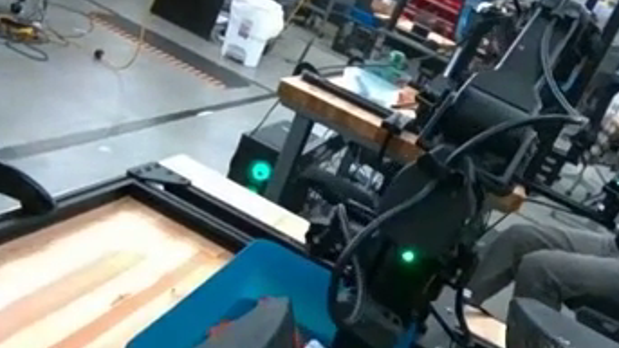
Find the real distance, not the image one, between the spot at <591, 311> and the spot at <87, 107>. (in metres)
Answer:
about 2.79 metres
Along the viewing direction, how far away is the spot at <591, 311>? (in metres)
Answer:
about 1.74 metres
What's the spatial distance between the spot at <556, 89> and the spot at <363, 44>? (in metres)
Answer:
about 4.81 metres
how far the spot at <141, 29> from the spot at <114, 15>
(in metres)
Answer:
about 0.29 metres
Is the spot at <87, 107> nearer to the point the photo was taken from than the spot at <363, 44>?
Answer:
yes
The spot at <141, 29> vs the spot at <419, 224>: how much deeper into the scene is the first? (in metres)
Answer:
about 4.99 metres
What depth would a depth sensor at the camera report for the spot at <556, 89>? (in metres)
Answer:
about 0.49 metres
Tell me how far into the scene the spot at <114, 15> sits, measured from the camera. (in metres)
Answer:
about 5.45 metres
